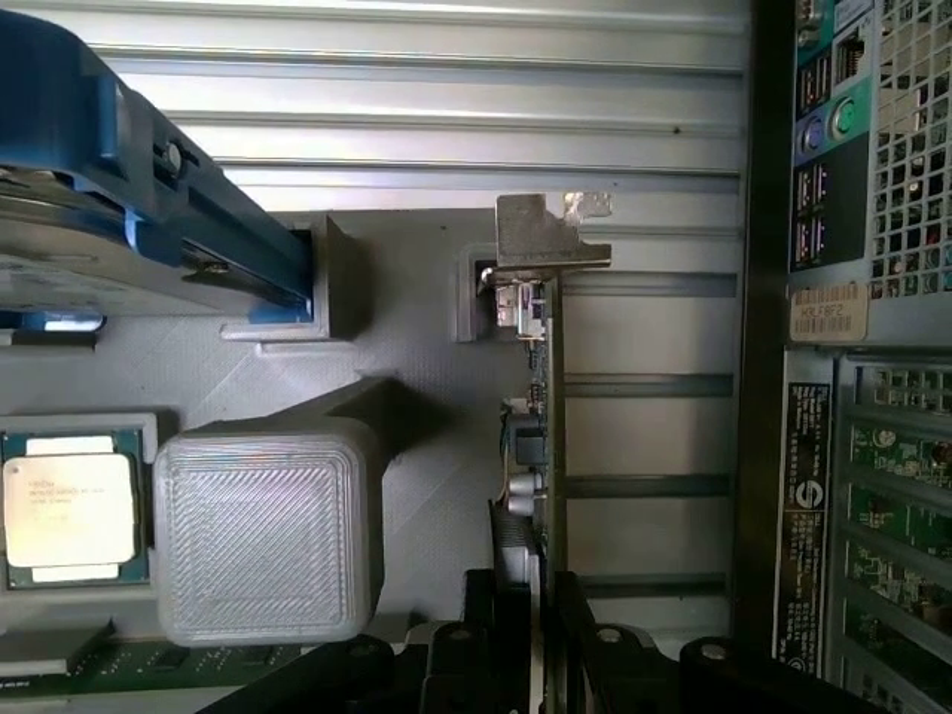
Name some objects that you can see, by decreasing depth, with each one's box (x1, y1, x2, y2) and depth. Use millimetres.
1. blue hard drive caddy: [0, 10, 314, 332], 79 mm
2. gray plastic block: [155, 379, 391, 646], 75 mm

